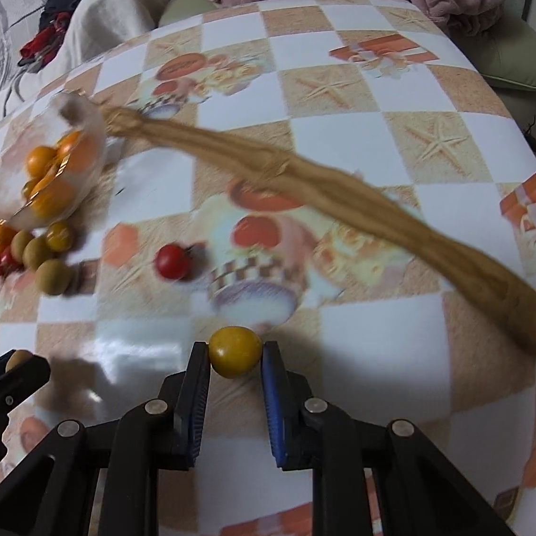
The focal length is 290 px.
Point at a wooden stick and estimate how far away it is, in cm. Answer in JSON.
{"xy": [244, 154], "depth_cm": 16.3}
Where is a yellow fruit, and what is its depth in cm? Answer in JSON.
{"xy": [234, 347], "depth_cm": 10.9}
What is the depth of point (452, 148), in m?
0.137
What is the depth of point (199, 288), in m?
0.157
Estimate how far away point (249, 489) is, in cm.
11.9
